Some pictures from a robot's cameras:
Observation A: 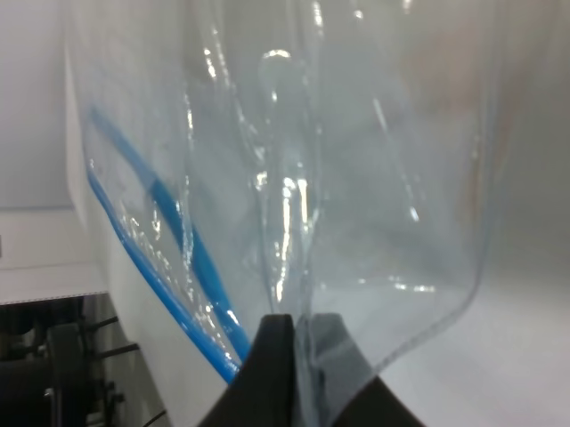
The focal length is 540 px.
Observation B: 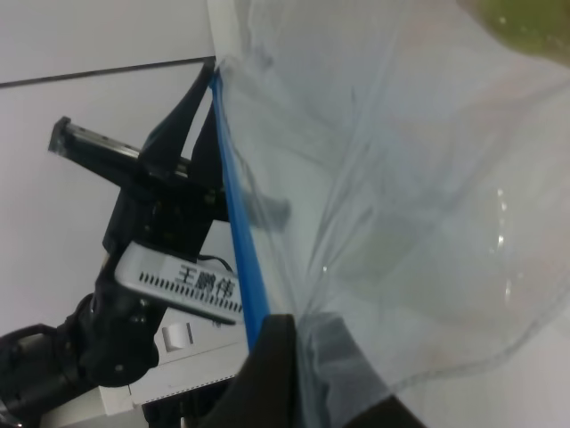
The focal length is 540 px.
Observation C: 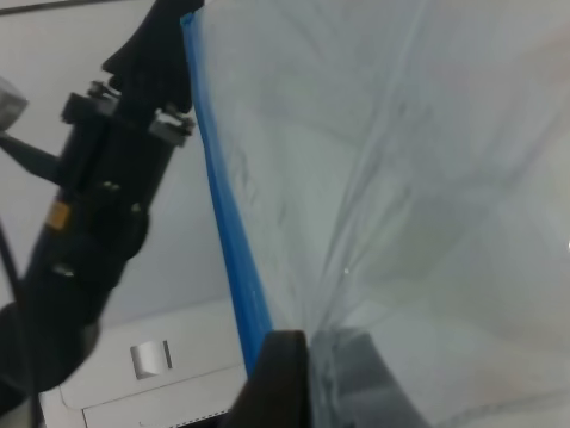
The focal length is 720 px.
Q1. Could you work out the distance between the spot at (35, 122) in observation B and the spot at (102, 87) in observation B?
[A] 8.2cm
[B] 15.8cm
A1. [A] 8.2cm

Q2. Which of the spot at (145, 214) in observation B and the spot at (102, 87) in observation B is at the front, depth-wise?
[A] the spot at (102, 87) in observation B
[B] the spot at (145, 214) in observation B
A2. [B] the spot at (145, 214) in observation B

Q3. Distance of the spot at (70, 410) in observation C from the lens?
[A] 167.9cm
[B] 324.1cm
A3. [A] 167.9cm

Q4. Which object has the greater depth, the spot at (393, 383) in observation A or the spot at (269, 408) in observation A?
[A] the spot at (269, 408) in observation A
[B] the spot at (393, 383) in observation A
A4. [B] the spot at (393, 383) in observation A

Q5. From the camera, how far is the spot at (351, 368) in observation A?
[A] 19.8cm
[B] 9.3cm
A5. [B] 9.3cm

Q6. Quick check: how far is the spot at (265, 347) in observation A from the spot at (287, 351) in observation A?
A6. 0.4cm.

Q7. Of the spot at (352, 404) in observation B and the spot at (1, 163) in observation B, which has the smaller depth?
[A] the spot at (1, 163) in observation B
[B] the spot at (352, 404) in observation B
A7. [B] the spot at (352, 404) in observation B

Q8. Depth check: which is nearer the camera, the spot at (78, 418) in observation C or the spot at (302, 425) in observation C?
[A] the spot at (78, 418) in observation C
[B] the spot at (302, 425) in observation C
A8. [B] the spot at (302, 425) in observation C

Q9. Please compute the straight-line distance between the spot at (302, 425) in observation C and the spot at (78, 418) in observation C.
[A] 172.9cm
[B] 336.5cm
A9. [A] 172.9cm

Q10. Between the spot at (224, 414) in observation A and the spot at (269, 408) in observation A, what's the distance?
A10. 0.7cm.

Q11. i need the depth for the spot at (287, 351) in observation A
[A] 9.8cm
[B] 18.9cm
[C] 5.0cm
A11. [A] 9.8cm

